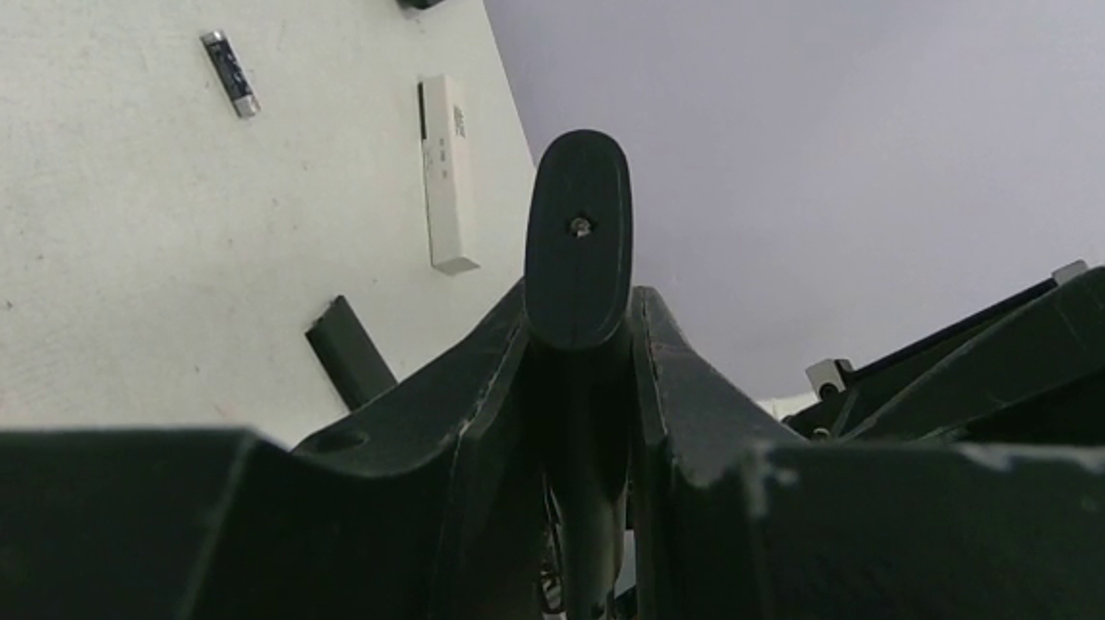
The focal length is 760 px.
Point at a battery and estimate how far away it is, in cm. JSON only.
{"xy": [217, 45], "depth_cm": 36.1}
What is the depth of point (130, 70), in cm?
31.4
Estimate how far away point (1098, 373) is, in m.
0.180
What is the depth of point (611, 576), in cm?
15.5
